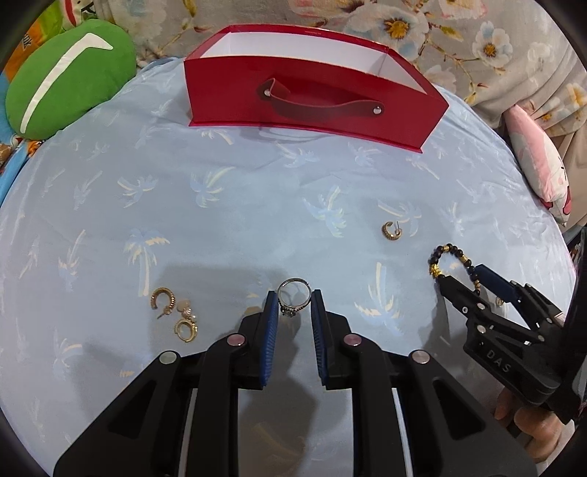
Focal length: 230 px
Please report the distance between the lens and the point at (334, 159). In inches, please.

9.1 inches

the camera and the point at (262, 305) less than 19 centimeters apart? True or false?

True

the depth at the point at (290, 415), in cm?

10.5 centimeters

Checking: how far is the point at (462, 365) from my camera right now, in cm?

12.7 centimeters

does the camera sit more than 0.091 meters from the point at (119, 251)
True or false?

True

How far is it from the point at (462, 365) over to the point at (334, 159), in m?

0.238 meters

